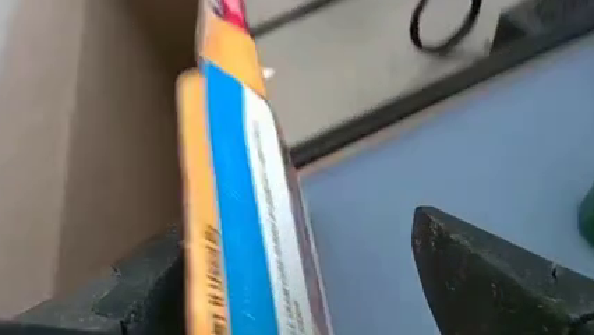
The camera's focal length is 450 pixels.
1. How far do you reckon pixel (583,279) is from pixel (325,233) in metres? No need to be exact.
0.36 m
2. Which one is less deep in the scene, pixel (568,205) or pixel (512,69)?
Pixel (568,205)
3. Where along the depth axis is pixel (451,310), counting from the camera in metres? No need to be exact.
0.09 m
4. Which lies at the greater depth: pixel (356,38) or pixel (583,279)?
Pixel (356,38)
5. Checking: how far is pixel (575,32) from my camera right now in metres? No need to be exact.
0.51 m
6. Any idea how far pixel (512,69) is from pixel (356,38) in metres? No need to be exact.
1.31 m
